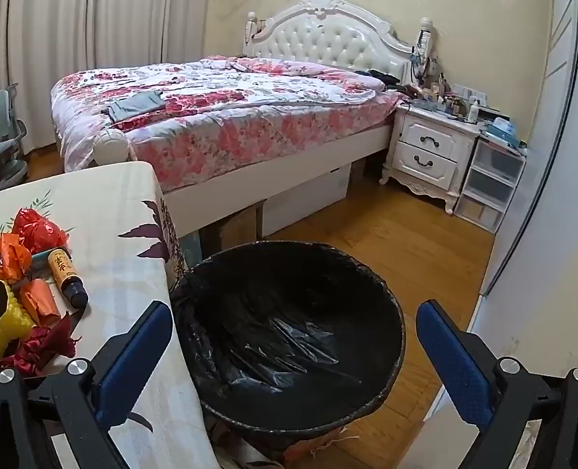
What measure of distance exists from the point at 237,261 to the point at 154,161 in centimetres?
47.7

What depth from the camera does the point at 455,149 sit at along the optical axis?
1455mm

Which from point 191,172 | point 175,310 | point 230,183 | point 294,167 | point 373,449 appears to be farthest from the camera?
point 294,167

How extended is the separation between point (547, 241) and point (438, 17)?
1.84 meters

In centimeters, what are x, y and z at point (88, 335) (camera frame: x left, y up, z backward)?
(16.2, -8.3, -19.0)

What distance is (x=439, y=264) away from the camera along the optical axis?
4.158ft

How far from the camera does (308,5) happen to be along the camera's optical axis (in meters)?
1.96

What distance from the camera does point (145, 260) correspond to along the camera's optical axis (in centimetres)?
27.1

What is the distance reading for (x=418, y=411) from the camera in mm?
710

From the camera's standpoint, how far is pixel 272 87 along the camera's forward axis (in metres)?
1.11

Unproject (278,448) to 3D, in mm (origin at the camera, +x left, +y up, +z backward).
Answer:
(13, -249, -279)

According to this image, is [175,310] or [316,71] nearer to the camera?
[175,310]

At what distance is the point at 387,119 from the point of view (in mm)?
1610

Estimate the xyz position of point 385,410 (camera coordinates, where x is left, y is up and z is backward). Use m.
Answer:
(-0.274, -0.513, -0.718)

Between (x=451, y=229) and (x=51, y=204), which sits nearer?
(x=51, y=204)

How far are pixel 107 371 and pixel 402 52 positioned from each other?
226.6cm

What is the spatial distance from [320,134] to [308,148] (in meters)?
0.08

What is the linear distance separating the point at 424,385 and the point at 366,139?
1.25 m

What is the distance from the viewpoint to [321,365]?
361 mm

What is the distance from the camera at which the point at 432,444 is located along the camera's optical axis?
439 mm

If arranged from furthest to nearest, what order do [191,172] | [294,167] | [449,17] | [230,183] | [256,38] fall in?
[256,38], [449,17], [294,167], [230,183], [191,172]

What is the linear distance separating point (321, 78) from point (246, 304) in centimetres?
159.5

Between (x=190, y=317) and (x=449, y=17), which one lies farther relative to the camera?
(x=449, y=17)
